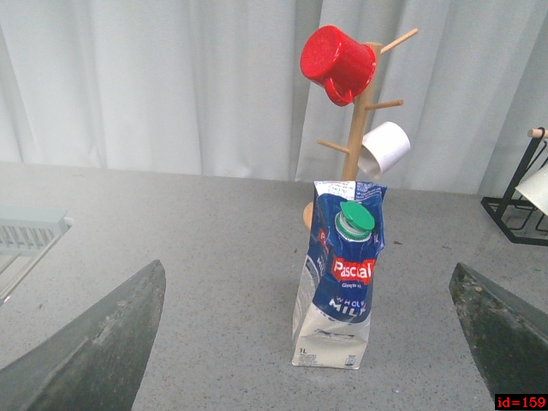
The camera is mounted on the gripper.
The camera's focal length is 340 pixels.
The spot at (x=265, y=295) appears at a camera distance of 455 millimetres.
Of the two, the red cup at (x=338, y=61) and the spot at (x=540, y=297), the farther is the spot at (x=540, y=297).
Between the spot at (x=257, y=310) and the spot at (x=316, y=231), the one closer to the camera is the spot at (x=316, y=231).
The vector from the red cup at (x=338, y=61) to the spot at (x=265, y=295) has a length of 304 millimetres.
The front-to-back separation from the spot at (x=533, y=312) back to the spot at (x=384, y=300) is 383 millimetres.
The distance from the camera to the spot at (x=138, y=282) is 85 millimetres.
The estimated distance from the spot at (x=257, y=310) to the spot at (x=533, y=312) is 380 millimetres.
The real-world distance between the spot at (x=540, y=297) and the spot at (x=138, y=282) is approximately 584 millimetres.
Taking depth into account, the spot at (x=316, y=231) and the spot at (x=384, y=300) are 205 millimetres apart.
